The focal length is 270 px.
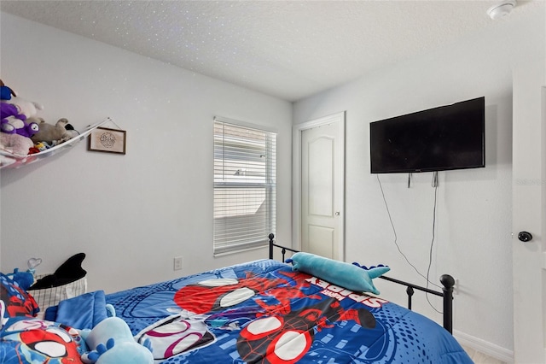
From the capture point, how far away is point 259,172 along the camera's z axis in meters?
3.48

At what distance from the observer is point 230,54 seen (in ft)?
8.13

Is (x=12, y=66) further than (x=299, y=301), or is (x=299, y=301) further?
(x=12, y=66)

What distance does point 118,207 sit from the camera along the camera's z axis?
239cm

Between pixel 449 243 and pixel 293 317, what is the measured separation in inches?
66.3

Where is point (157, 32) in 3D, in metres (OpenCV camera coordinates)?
(-0.92, -1.19, 2.15)

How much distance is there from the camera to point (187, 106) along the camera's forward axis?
9.23 feet

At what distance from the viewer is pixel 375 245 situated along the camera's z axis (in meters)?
2.78

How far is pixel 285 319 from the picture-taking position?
1286 mm

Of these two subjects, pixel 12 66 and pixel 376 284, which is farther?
pixel 376 284

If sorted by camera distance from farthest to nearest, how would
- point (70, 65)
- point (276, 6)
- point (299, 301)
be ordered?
1. point (70, 65)
2. point (276, 6)
3. point (299, 301)

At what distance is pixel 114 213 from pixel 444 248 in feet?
9.36

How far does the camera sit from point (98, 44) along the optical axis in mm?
2295

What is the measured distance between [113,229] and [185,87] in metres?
1.54

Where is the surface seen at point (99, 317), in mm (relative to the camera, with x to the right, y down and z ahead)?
(-770, 600, 1199)

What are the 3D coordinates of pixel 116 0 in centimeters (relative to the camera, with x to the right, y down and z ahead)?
(-104, -120, 179)

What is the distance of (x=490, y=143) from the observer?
2.06 meters

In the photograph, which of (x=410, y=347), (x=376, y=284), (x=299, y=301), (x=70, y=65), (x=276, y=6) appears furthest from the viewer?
(x=376, y=284)

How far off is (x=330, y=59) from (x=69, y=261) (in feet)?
9.22

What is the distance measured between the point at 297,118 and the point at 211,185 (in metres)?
1.56

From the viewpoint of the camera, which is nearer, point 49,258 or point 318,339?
point 318,339

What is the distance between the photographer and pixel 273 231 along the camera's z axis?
3.60 meters

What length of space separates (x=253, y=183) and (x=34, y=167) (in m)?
2.08
